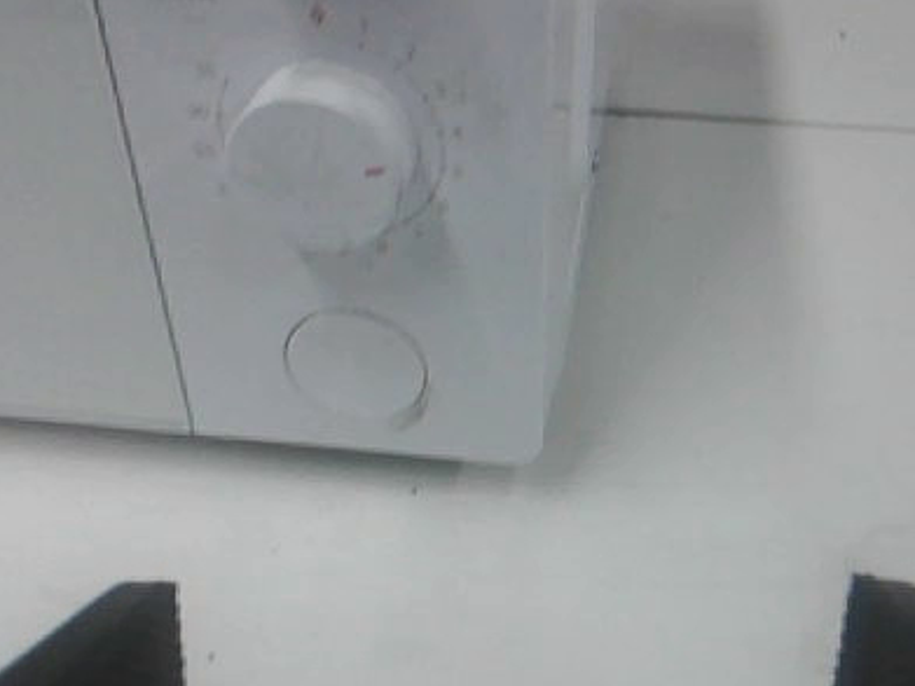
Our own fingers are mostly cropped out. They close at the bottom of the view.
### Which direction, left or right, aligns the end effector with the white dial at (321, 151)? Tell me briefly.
Left, I think.

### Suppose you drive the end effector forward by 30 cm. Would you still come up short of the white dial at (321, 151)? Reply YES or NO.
NO

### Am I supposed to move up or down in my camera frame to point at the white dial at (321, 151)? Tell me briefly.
Direction: up.

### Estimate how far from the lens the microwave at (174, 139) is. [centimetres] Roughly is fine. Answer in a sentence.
It's roughly 26 cm from the lens.

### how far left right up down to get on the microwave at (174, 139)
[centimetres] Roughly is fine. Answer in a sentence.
Correction is 7 cm to the left and 3 cm up.

